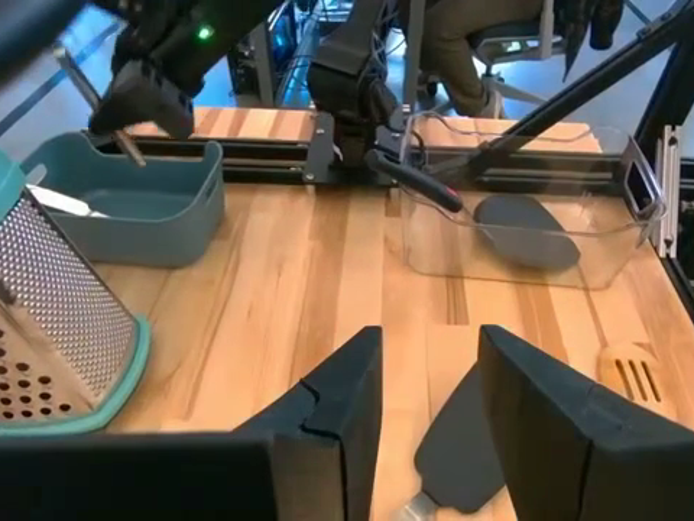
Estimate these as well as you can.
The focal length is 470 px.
The distance between the lens and pixel (138, 210) is 58.4 cm.
The distance between the lens and pixel (524, 233) is 44.6 cm.
The segment joining pixel (138, 210) and pixel (291, 206) has a length of 18.1 cm.
Relative to the camera, pixel (75, 142) is deeper than pixel (133, 230) by 10.2 cm.
Of pixel (291, 206) and pixel (253, 385), the one farther from the camera is pixel (291, 206).
Measured from the camera, pixel (223, 220) is 57.2 cm away.
